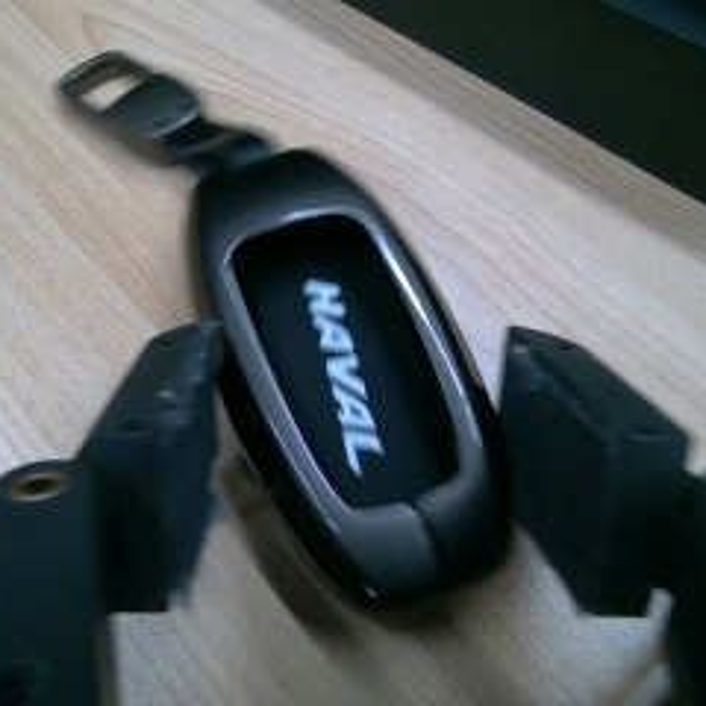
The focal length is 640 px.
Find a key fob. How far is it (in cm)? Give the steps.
Position in the image: (360, 407)
Opposite edges: (231, 344), (410, 255)
Size in the image = sqrt((410 - 231)^2 + (344 - 255)^2) = 200 px
True size: about 3.0 cm
Depth = focal length * true size / size in the image = 640 * 3.0 / 200 = 9.6 cm
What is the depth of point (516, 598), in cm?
9.8
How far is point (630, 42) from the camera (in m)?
0.125
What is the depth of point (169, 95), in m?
0.158
